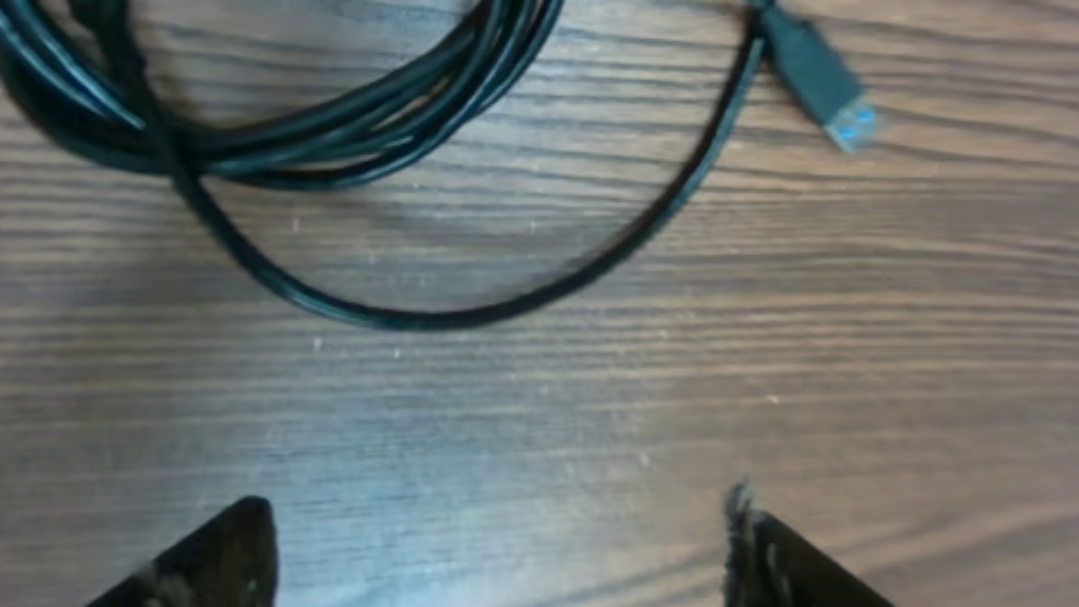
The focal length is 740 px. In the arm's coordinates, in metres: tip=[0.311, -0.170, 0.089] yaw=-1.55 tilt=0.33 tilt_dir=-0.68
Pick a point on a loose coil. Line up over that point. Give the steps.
Loose coil: pixel (353, 117)
Going straight down, the gripper lands at: (429, 338)
Offset right in the picture ≈ -0.017 m
Offset up in the picture ≈ 0.054 m
Picture right, in the arm's axes = (cos(yaw), sin(yaw)) = (cos(-1.55), sin(-1.55)) = (0.021, -1.000)
Picture up, in the arm's axes = (-sin(yaw), cos(yaw)) = (1.000, 0.021)
Move = offset right × picture right + offset up × picture up = -0.017 × (0.021, -1.000) + 0.054 × (1.000, 0.021) = (0.054, 0.018) m
New position = tip + move = (0.311, -0.170) + (0.054, 0.018) = (0.365, -0.152) m
Distance to move = √(0.054² + 0.018²) = 0.057 m
Lined up before moving (within 0.02 m)? 0.057 ≥ 0.02, so no
